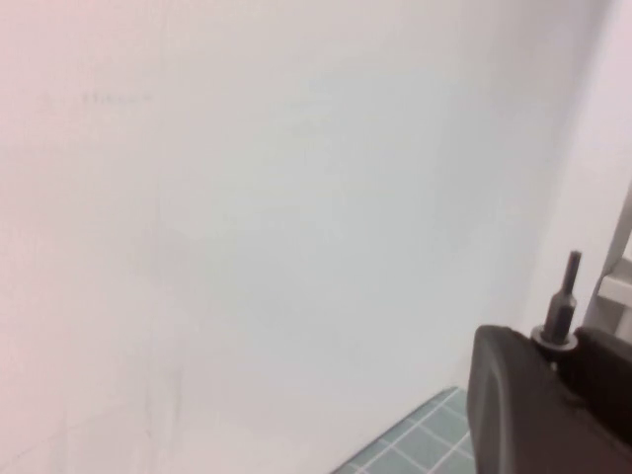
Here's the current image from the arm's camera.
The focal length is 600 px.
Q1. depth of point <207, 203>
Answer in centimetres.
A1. Somewhere near 29.4 centimetres.

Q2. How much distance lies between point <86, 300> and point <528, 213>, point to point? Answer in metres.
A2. ~0.517 metres

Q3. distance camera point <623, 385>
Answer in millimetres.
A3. I'd estimate 94 millimetres.

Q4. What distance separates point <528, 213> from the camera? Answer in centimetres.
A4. The depth is 65.1 centimetres.

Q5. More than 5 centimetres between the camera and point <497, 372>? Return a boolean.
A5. true

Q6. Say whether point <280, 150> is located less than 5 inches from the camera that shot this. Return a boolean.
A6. false

